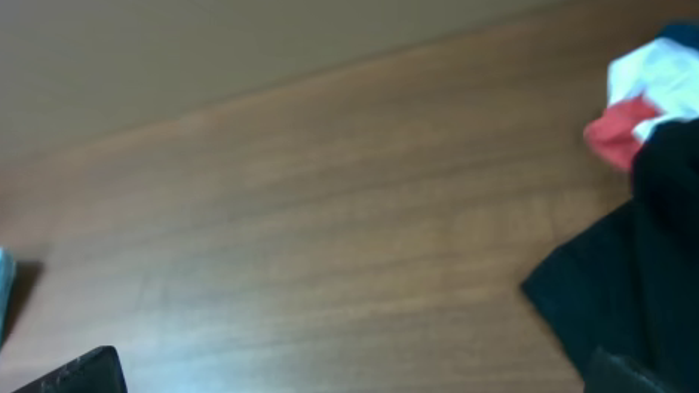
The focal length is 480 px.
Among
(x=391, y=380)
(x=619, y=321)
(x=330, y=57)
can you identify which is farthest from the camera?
(x=330, y=57)

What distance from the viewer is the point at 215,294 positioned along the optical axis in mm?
554

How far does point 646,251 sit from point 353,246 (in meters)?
0.279

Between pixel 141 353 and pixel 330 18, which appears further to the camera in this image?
pixel 330 18

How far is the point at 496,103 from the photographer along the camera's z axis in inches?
22.60

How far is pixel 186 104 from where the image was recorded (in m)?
0.745

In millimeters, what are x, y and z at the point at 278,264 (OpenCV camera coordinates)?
(-80, 77, 548)

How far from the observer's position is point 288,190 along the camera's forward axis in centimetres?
60.7

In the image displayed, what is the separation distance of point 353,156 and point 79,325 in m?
0.395

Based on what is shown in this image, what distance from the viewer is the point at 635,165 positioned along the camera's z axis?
43.6cm

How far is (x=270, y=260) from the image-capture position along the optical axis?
0.555 meters

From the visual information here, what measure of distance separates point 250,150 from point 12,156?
46.3 cm

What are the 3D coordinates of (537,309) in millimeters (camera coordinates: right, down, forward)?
(168, 101, 423)

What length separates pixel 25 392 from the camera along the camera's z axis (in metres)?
0.072

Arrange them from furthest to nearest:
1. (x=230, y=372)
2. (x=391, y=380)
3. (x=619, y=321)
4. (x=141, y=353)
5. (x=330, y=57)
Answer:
(x=330, y=57), (x=141, y=353), (x=230, y=372), (x=391, y=380), (x=619, y=321)

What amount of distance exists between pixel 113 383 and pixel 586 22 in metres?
0.666

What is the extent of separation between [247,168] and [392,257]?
25.5 centimetres

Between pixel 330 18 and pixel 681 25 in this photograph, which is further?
pixel 330 18

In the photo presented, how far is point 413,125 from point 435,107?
0.038 m

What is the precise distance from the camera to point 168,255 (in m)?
0.612

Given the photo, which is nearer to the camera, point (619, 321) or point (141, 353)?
point (619, 321)

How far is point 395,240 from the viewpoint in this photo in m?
0.515

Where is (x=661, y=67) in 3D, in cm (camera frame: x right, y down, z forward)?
(31.9, -13.2, 47.8)
